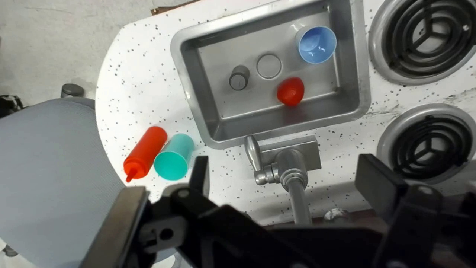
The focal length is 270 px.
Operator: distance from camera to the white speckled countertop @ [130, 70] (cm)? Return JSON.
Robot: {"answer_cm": 39.9}
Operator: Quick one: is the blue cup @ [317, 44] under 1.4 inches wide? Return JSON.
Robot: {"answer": false}
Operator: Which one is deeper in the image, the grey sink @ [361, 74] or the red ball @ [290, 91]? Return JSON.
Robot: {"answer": "red ball"}
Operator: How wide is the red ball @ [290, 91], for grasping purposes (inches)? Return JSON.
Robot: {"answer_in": 1.7}
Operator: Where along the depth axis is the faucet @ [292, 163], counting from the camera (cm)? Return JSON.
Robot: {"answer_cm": 37.5}
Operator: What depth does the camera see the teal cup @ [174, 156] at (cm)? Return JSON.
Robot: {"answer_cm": 37.4}
